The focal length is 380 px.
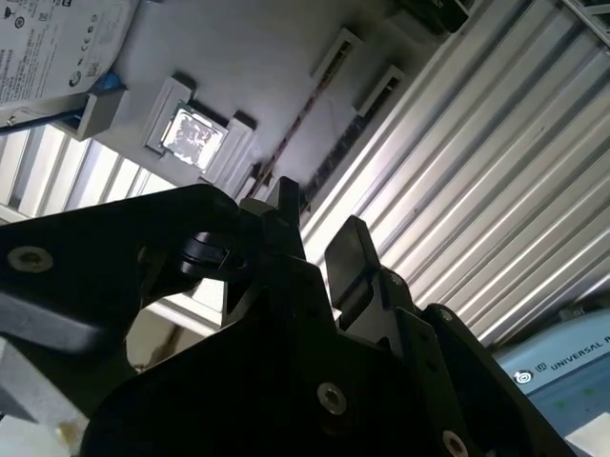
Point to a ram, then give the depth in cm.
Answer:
(302, 120), 26.0 cm

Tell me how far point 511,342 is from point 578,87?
23.2 centimetres

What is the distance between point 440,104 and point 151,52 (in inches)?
7.79

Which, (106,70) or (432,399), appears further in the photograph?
(106,70)

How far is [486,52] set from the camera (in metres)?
0.246

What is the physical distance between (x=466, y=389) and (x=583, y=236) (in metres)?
0.289

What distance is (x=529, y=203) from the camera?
29.5 centimetres

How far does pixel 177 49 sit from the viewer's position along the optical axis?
242mm

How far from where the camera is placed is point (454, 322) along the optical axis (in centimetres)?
11.1

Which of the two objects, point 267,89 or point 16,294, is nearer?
point 16,294

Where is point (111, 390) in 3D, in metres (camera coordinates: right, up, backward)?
(-0.032, -0.027, -0.061)

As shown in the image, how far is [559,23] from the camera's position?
0.779ft

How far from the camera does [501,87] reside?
0.839 feet

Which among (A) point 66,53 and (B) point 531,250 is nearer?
(A) point 66,53

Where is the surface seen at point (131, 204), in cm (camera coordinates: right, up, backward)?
(-4.2, 0.6, -9.2)

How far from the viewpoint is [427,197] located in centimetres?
29.5

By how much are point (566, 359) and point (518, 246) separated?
0.113 metres

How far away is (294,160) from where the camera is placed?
27.3 centimetres
